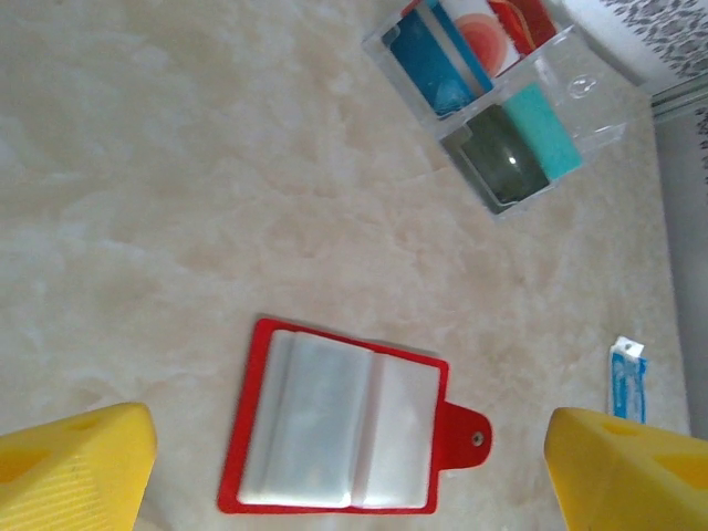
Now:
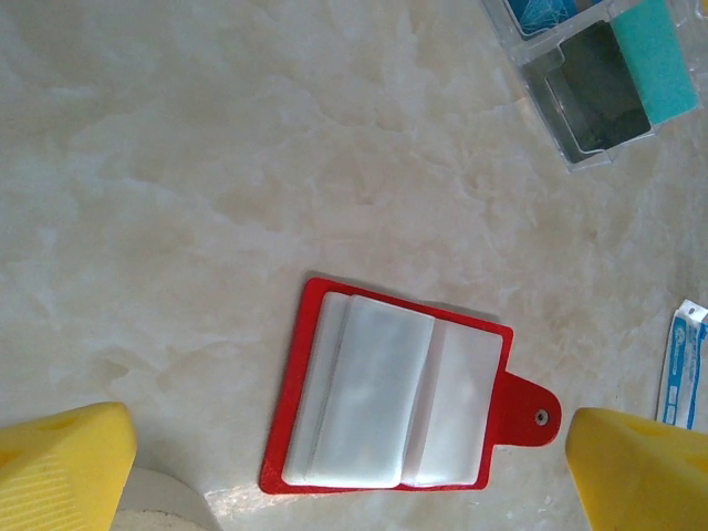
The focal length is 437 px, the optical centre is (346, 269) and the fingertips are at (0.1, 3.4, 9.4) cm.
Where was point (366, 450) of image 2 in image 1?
[315, 471]
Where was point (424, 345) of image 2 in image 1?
[364, 376]
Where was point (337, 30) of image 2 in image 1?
[278, 122]
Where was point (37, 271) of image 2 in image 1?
[29, 315]
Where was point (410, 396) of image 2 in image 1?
[354, 422]
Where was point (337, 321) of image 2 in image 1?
[284, 355]
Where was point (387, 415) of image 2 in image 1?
[333, 439]
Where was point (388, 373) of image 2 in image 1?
[332, 401]
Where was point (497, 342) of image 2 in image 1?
[434, 374]
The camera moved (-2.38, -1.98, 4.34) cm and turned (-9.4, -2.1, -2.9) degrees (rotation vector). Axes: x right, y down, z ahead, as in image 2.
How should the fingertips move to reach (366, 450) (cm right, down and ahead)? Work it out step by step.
In image 1: (315, 471)
Lens distortion: small
With the camera's turn undone = (315, 471) rotated by (9.4, 2.1, 2.9) degrees = (325, 388)
Parallax in y = 388 - 450 = -62 px
Pixels from centre = 388 - 269 = 119 px
Depth = (focal length * move down - pixels from centre * move ahead) / parallax = (437 * (-1.98) - 119 * 4.34) / (-62) = (-865.26 - 516.46) / (-62) = -1381.72 / (-62) = 22.3 cm
Right of the camera = (x - centre x) * depth / focal length = (366 - 346) * 22.3 / 437 = 1.0 cm
Down from the camera = (y - centre y) * depth / focal length = (450 - 269) * 22.3 / 437 = 9.2 cm
From the fingertips = (right, down, depth) - fingertips = (1.0, 9.2, 22.3) - (0.1, 3.4, 9.4) = (0.9, 5.8, 12.9) cm
Between the fingers? no
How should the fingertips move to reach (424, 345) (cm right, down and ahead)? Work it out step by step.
In image 1: (364, 376)
Lens distortion: small
With the camera's turn undone = (364, 376) rotated by (9.4, 2.1, 2.9) degrees = (376, 304)
Parallax in x = 376 - 424 = -48 px
Pixels from centre = 376 - 346 = 30 px
Depth = (focal length * move right - pixels from centre * move ahead) / parallax = (437 * (-2.38) - 30 * 4.34) / (-48) = (-1040.06 - 130.2) / (-48) = -1170.26 / (-48) = 24.4 cm
Right of the camera = (x - centre x) * depth / focal length = (424 - 346) * 24.4 / 437 = 4.4 cm
Down from the camera = (y - centre y) * depth / focal length = (345 - 269) * 24.4 / 437 = 4.2 cm
From the fingertips = (right, down, depth) - fingertips = (4.4, 4.2, 24.4) - (0.1, 3.4, 9.4) = (4.3, 0.8, 15.0) cm
Between the fingers? no
